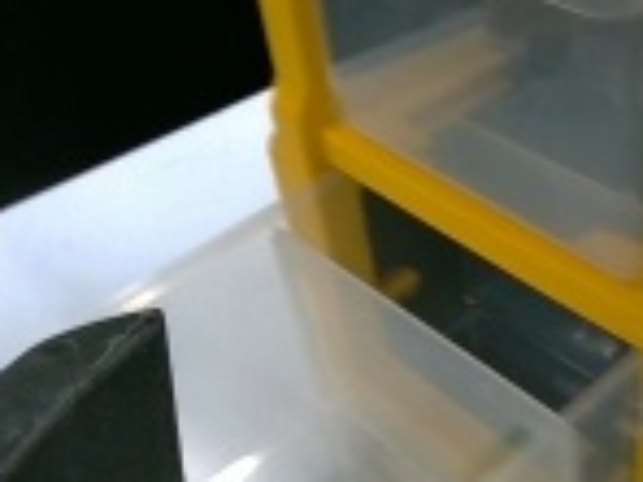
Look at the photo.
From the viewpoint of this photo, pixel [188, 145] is 528 millimetres away.
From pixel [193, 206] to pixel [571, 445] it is 308 millimetres.
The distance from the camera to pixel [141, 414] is 91 millimetres.
